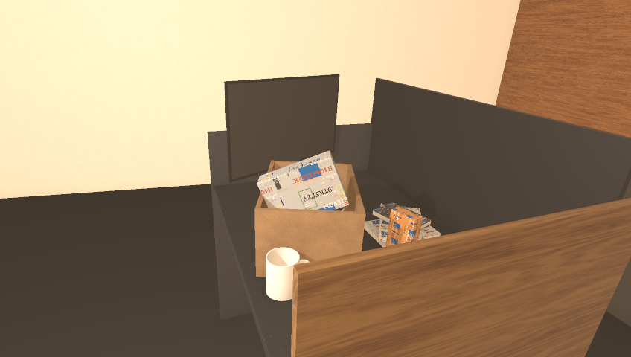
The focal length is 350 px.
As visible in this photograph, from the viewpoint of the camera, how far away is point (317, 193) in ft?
3.340

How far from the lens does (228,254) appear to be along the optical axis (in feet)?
5.804

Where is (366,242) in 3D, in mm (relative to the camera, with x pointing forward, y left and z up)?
(1224, -178, -224)

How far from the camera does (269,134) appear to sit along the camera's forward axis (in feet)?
4.612

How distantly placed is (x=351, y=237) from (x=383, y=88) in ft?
3.102

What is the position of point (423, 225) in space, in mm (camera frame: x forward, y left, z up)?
(1228, -376, -165)

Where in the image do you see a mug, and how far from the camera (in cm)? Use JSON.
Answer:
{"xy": [280, 274], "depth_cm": 90.6}

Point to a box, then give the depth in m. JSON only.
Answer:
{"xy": [305, 185], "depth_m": 1.009}

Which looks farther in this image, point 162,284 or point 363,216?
point 162,284

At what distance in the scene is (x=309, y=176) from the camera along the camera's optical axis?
999 mm

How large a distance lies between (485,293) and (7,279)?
8.698 feet

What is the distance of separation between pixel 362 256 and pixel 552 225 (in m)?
0.401

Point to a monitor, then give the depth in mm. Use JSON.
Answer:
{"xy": [278, 121], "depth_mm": 1420}

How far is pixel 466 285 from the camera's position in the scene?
623 mm

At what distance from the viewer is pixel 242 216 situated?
4.439ft

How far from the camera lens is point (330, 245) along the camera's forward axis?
3.236 ft

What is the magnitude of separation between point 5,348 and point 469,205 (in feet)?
7.188

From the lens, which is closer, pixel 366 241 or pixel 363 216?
pixel 363 216

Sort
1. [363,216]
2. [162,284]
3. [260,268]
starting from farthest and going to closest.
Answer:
[162,284] > [260,268] > [363,216]

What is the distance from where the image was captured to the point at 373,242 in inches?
48.45
